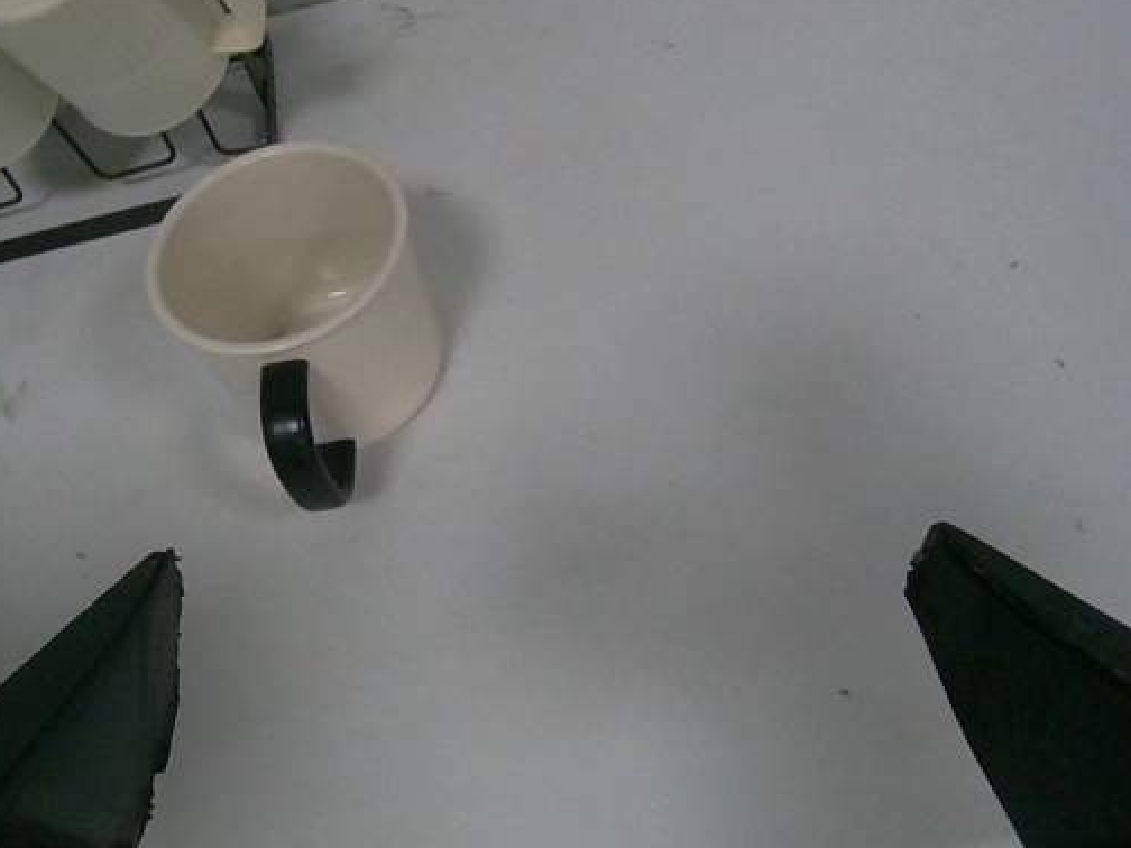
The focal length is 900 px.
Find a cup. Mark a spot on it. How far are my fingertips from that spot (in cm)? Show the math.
Where the fingertips would meet: at (507, 557), depth ≈ 10.0 cm
Cup: at (304, 288), depth ≈ 40.0 cm
Ahead = object depth - fingertip depth = 40.0 - 10.0 = 30.0 cm
Right of the fingertips ≈ -6.7 cm
Down from the fingertips ≈ -5.3 cm
Distance = √(ahead² + right² + down²) = √(30.0² + (-6.7)² + (-5.3)²) = 31.2 cm
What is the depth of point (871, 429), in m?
0.324
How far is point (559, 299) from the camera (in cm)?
38.0
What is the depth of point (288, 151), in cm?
33.2
